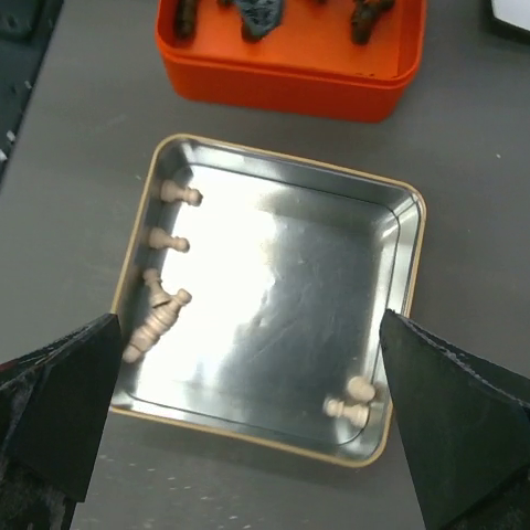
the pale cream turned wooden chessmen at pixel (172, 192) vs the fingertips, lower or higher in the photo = higher
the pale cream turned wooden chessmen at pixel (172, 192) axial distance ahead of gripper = 6.7 inches
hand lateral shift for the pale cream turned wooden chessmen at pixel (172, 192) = left: 2.5 inches
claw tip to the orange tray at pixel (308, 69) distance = 8.4 inches
